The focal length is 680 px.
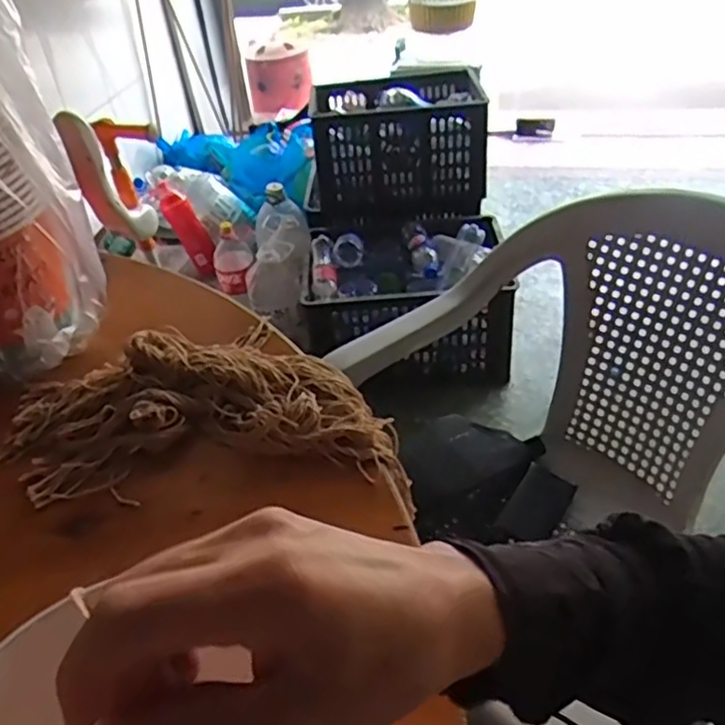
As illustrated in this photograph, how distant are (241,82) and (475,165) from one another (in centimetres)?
140.2

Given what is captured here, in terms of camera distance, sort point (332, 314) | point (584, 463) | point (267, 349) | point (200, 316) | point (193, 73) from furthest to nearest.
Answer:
1. point (193, 73)
2. point (332, 314)
3. point (584, 463)
4. point (200, 316)
5. point (267, 349)

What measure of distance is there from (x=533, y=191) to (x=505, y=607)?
219.7 cm

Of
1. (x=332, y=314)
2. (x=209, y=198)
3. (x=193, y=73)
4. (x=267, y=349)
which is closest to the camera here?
(x=267, y=349)

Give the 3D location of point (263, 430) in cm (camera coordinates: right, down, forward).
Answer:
(-7.9, 5.4, 54.0)

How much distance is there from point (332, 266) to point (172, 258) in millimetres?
762

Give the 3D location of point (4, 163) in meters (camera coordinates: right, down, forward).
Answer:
(-0.290, -0.161, 0.549)

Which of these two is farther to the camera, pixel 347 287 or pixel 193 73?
pixel 193 73

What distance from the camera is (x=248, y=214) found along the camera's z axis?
2.09 metres

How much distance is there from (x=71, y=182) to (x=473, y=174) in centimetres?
127.4

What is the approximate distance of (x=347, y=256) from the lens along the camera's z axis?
1.62 meters

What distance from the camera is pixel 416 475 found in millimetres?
939

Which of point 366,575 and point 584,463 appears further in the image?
point 584,463

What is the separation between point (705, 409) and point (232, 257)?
1302 mm

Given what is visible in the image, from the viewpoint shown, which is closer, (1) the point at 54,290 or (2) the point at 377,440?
(2) the point at 377,440

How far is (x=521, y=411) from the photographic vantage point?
1.60m

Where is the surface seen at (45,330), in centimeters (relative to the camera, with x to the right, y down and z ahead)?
(-30.3, -3.1, 64.8)

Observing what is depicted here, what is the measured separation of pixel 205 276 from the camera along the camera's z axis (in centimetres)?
207.4

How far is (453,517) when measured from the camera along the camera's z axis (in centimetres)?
93.7

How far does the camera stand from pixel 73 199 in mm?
581

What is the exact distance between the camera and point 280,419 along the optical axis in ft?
1.77

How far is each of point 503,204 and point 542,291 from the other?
1.533ft

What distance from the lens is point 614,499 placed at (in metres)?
0.92
